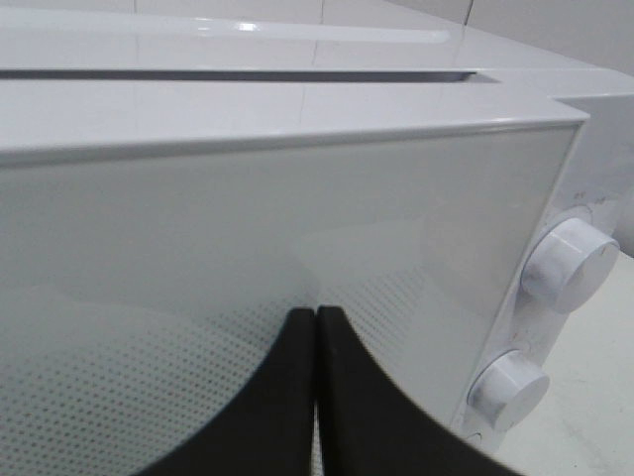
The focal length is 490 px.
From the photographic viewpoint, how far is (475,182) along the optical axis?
13.2 centimetres

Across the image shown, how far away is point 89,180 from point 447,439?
68 mm

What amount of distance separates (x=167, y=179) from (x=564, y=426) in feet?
1.184

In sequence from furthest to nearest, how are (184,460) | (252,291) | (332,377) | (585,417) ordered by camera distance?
(585,417), (252,291), (332,377), (184,460)

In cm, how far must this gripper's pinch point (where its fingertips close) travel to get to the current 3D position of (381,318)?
2.8

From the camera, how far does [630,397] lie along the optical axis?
37.3 cm

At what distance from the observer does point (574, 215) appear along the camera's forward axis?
0.193 metres

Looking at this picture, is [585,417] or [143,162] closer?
[143,162]

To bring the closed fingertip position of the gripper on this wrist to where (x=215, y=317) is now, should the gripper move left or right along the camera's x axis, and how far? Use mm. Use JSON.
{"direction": "left", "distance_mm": 22}

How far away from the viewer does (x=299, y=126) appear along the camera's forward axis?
0.328 ft

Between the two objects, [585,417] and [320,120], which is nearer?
[320,120]

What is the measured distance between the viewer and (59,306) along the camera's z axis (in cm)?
8.9

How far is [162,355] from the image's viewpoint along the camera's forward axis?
10.5cm

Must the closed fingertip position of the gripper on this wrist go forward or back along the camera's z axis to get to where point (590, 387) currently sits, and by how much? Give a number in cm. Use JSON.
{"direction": "forward", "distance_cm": 25.8}

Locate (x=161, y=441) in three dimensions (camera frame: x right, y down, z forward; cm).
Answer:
(-3.6, 5.3, 11.7)

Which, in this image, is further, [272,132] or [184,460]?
[272,132]

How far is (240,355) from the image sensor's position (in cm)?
11.7

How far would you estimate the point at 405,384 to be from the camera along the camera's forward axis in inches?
6.58

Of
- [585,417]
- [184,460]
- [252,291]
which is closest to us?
[184,460]

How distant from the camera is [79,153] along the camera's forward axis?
0.080 m

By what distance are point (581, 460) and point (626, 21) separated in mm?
426

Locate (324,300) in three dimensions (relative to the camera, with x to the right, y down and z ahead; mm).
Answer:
(2, 21, 124)

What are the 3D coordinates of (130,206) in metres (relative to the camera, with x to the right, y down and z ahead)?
(-0.033, -0.002, 0.088)

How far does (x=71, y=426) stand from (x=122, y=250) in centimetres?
4.1

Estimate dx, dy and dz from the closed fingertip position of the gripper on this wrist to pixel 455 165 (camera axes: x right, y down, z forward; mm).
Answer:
(36, -45, 4)

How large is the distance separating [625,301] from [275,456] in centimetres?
51.3
